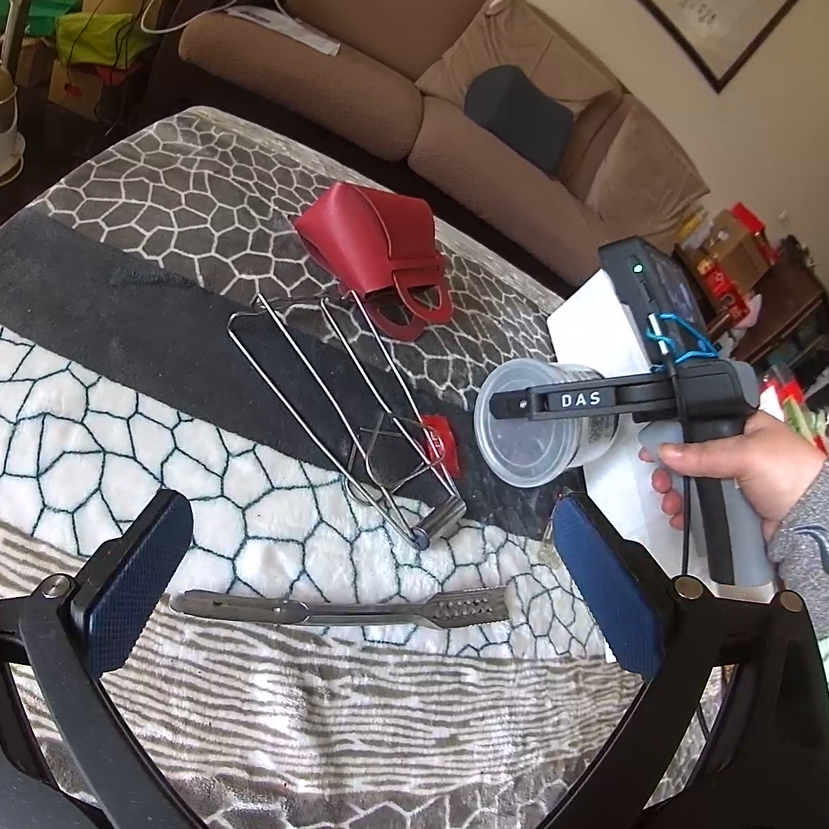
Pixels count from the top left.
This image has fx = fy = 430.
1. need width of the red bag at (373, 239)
about 13.6 cm
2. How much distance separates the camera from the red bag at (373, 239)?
about 29.9 cm
